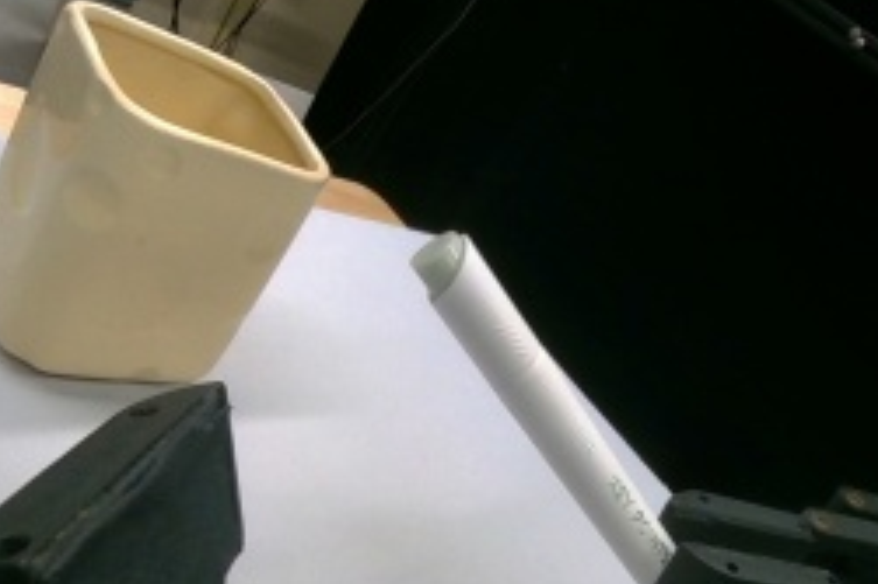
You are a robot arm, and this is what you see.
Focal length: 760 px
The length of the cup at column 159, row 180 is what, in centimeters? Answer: 13.3 centimeters
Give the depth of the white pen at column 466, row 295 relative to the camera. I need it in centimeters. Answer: 13.9 centimeters
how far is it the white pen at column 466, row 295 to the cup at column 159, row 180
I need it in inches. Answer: 5.5 inches
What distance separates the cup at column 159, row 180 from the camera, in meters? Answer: 0.229 meters
